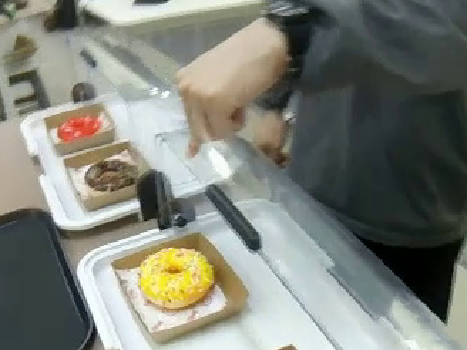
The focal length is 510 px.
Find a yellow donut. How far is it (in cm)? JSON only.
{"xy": [177, 276], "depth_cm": 61.3}
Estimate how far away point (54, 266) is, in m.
0.701
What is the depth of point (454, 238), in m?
0.717
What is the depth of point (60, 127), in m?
0.959
